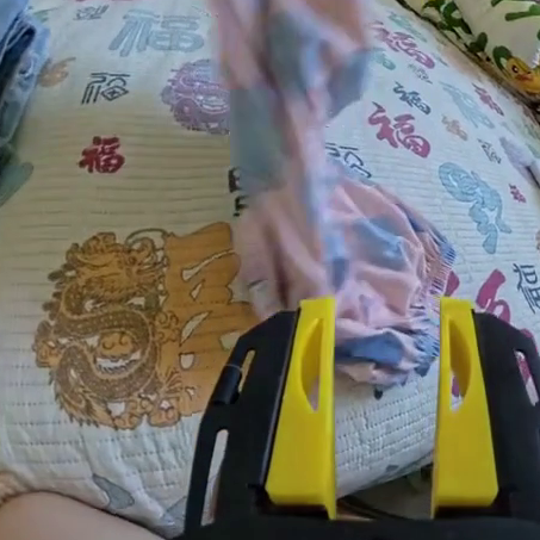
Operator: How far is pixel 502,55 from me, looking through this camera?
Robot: 83.3 cm
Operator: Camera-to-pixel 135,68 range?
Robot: 40.3 cm
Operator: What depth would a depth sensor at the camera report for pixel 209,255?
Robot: 30.7 cm
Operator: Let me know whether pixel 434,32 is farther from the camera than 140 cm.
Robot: No
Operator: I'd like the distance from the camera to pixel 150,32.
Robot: 45.4 cm
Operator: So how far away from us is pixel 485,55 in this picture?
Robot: 90.3 cm
